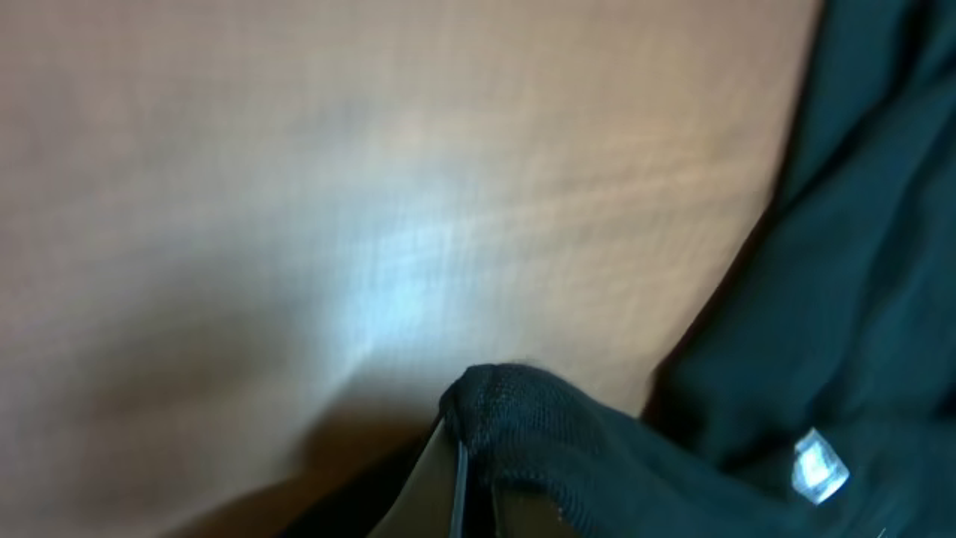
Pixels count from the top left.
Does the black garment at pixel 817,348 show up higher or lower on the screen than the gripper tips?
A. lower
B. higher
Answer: B.
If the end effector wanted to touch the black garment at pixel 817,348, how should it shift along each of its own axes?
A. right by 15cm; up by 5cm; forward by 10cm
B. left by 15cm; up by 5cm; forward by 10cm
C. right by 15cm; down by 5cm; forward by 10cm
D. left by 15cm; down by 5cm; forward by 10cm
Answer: C.
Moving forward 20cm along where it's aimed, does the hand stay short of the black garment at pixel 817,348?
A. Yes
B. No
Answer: B.
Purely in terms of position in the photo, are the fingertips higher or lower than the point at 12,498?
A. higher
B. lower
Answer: A.
